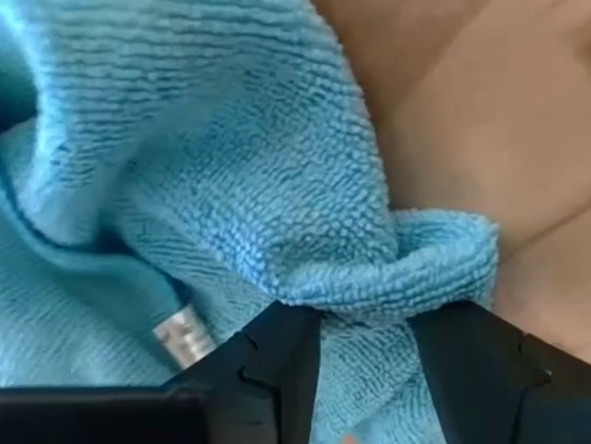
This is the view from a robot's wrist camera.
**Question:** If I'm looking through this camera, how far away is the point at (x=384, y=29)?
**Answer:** 76 mm

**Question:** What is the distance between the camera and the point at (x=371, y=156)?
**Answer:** 81 mm

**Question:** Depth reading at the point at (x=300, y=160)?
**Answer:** 84 mm

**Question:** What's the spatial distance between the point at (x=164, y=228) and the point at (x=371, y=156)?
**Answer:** 50 mm

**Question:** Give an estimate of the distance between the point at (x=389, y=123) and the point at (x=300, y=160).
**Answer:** 19 mm

